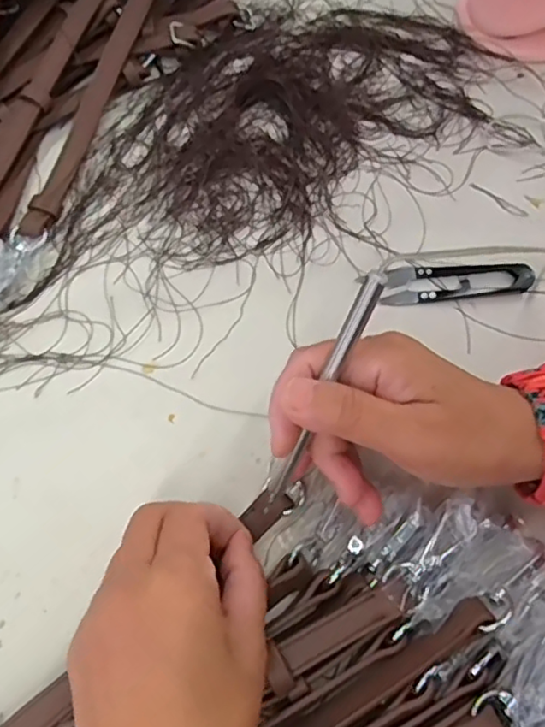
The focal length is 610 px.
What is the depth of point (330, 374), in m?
0.27
